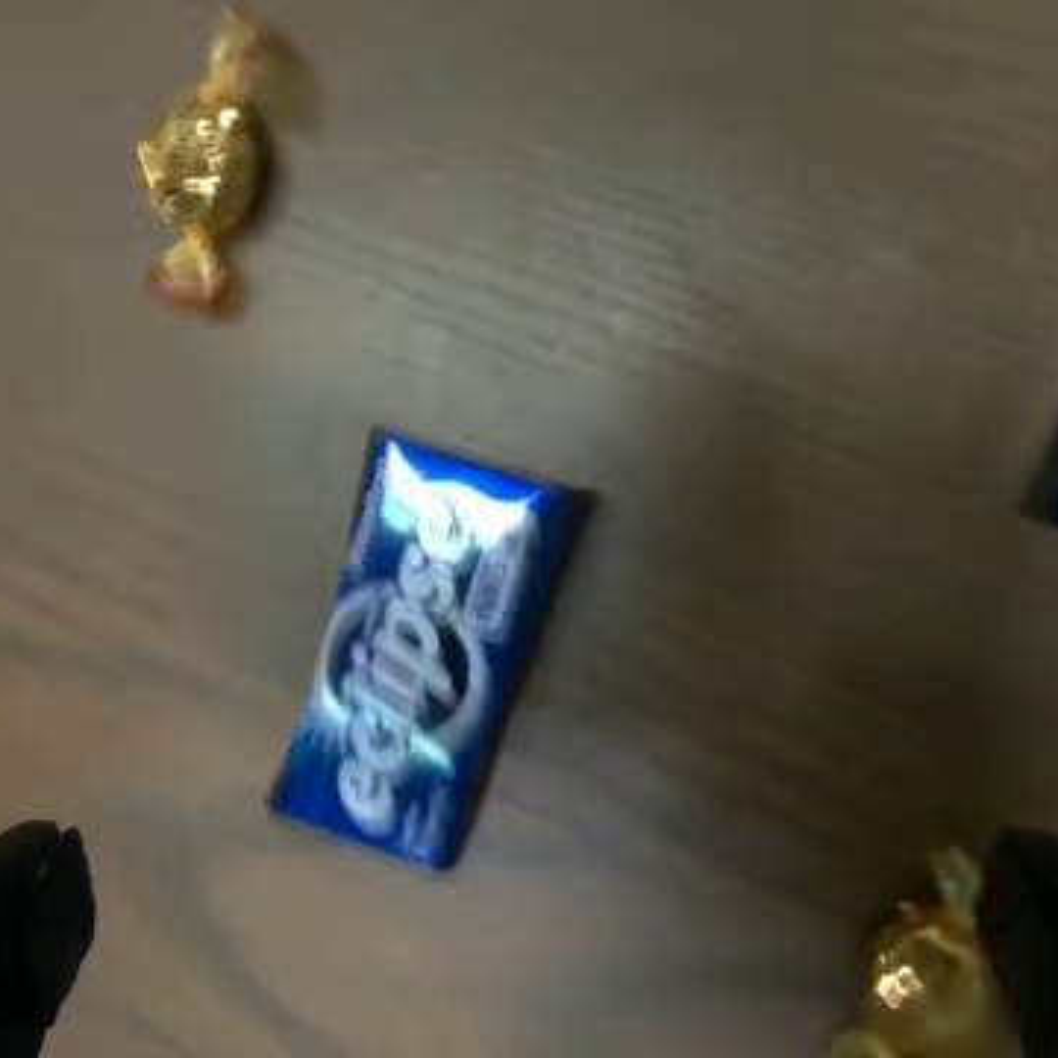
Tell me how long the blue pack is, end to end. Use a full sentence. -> Judging from the image, the blue pack is about 3.1 in long.
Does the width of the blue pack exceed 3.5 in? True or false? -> False
